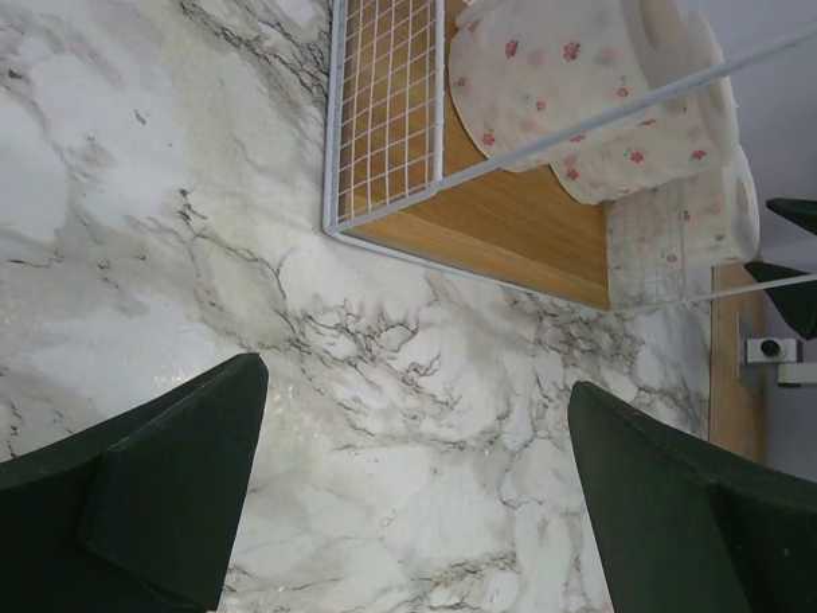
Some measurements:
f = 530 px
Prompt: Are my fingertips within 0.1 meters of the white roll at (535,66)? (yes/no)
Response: No.

